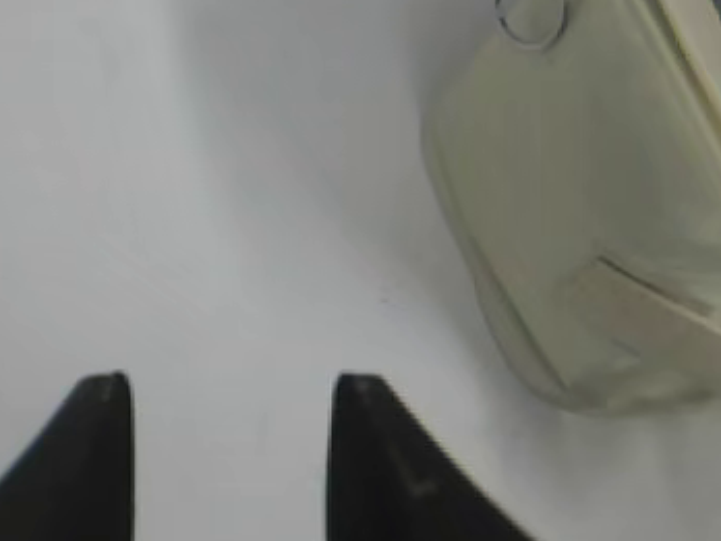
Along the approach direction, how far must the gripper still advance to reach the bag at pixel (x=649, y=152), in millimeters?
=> 165mm
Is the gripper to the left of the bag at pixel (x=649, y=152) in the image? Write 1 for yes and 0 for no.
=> 1
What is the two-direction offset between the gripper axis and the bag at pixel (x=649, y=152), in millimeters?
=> right 117mm; down 20mm
